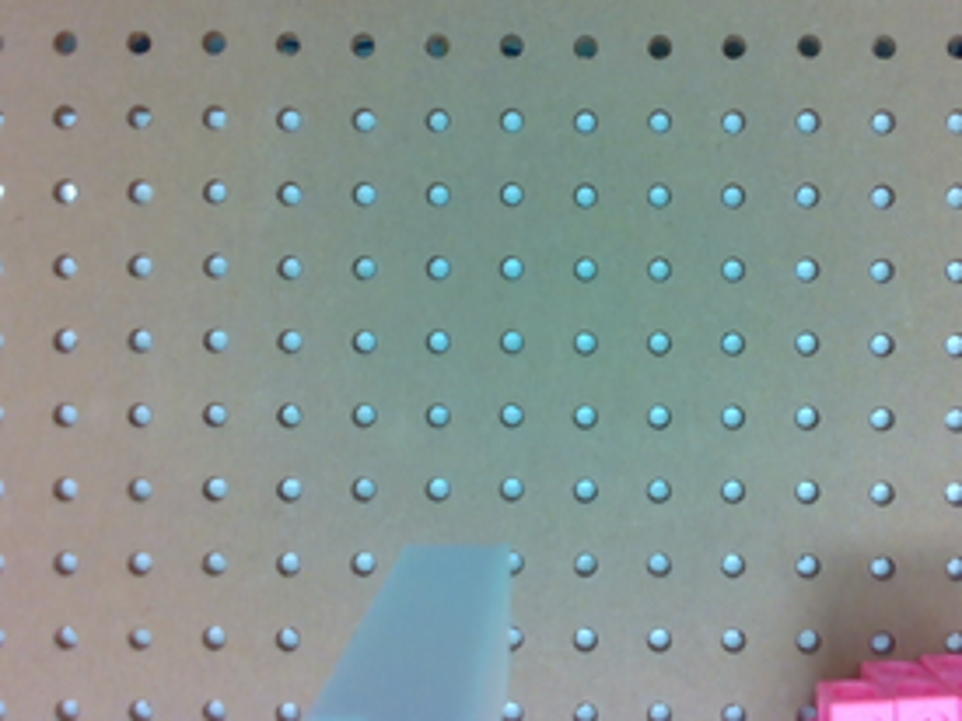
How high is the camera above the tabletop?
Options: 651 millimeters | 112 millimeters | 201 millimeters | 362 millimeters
362 millimeters
